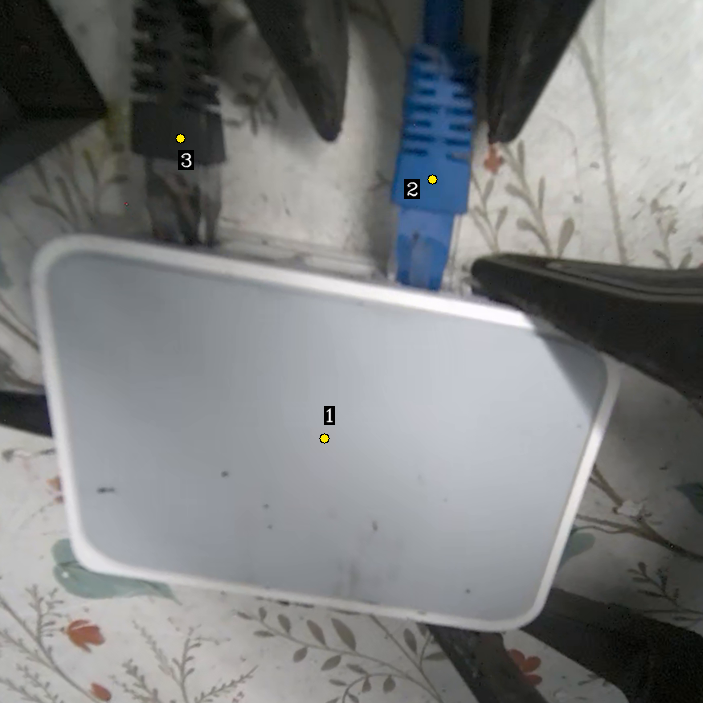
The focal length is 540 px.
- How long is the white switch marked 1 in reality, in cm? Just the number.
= 10.3
